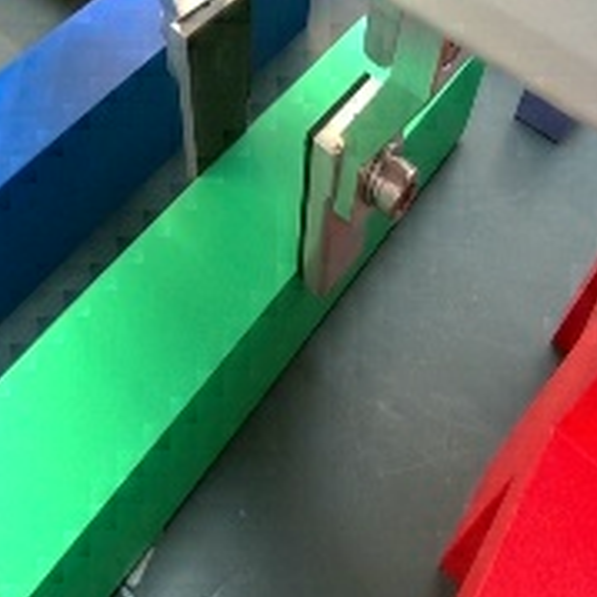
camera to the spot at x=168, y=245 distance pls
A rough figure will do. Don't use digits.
fifteen centimetres

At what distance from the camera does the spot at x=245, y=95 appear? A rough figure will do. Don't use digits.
seventeen centimetres

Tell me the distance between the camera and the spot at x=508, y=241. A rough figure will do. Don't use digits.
twenty centimetres

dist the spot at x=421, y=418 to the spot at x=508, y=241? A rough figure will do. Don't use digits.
seven centimetres

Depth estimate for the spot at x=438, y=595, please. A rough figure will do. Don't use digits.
fourteen centimetres

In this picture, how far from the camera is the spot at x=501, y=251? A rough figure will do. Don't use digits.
twenty centimetres

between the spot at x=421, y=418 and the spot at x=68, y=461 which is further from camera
the spot at x=421, y=418

